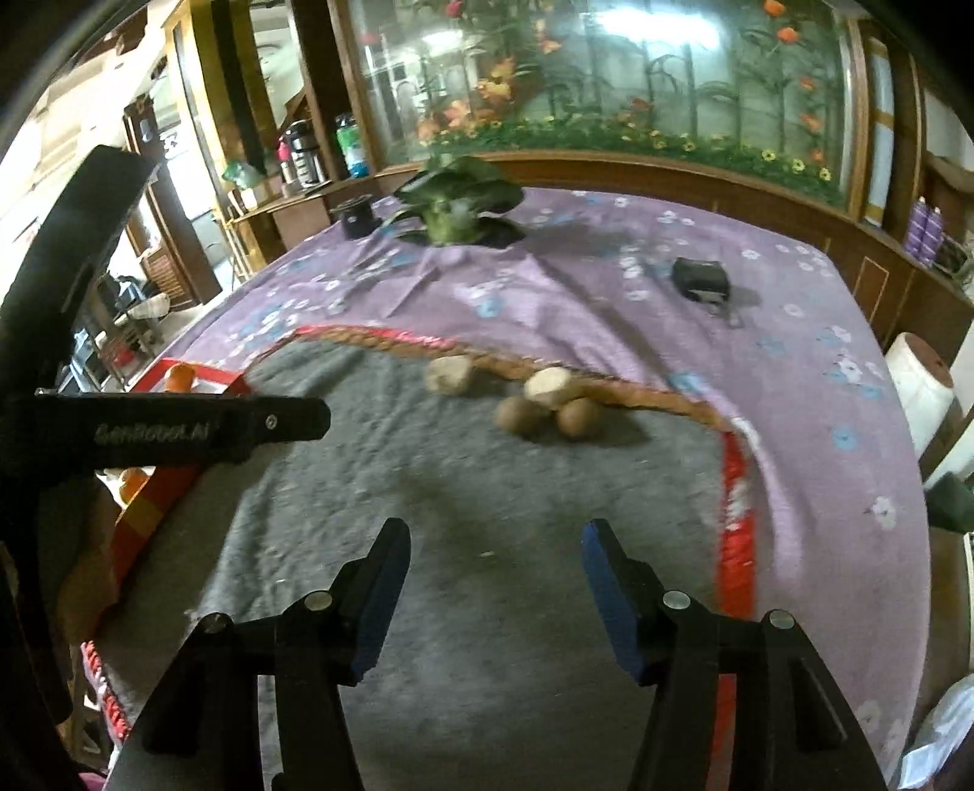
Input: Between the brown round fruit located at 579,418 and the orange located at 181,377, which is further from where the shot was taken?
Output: orange
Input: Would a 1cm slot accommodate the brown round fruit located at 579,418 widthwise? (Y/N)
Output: N.
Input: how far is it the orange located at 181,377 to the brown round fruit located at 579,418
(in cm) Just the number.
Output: 37.8
